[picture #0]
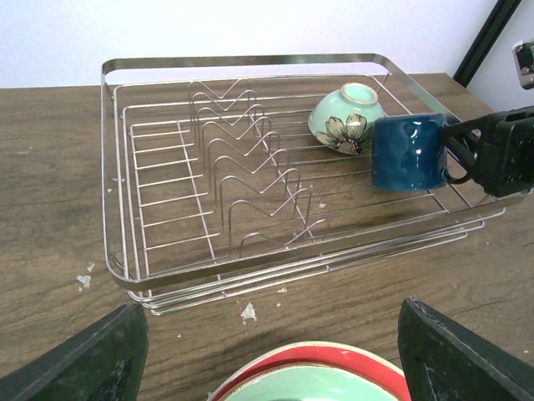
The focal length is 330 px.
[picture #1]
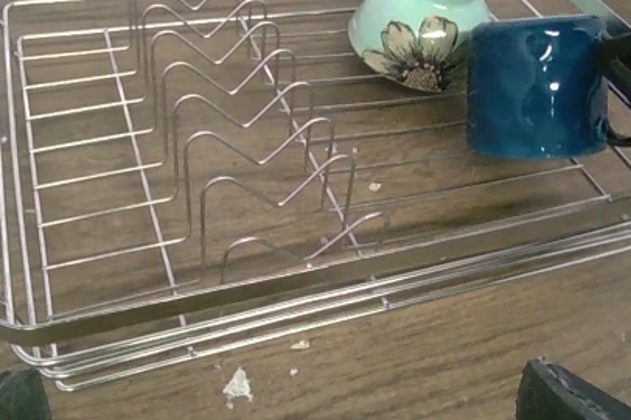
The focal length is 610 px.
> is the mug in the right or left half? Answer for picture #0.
Right.
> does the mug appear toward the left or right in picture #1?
Right.
